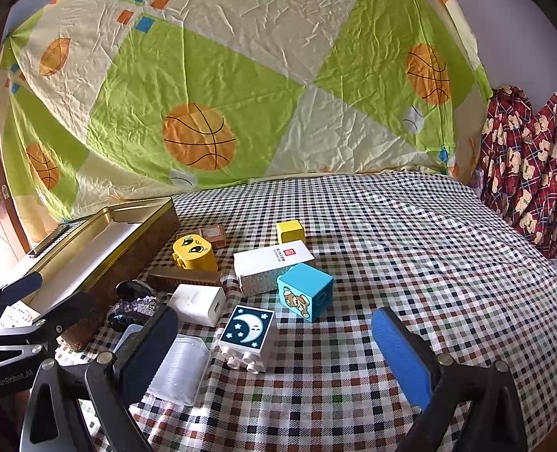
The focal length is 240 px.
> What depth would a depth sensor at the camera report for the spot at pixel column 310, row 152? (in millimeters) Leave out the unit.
487
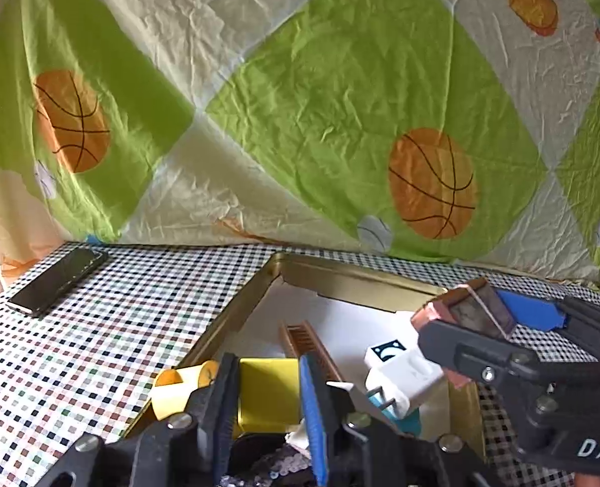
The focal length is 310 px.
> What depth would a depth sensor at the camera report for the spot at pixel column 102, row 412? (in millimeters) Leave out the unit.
166
